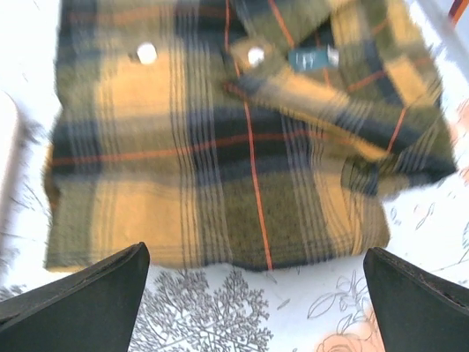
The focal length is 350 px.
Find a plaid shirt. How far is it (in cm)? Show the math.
Position in the image: (205, 154)
Endpoints: (54, 134), (448, 134)
Size in the image = 448 − 54 = 394 px
Real size ≈ 25.7 cm
Depth = focal length × real size ÷ size in the image = 350 × 25.7 ÷ 394 = 22.8 cm
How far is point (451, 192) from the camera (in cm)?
23.4
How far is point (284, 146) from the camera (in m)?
0.209
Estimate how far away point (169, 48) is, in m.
0.237
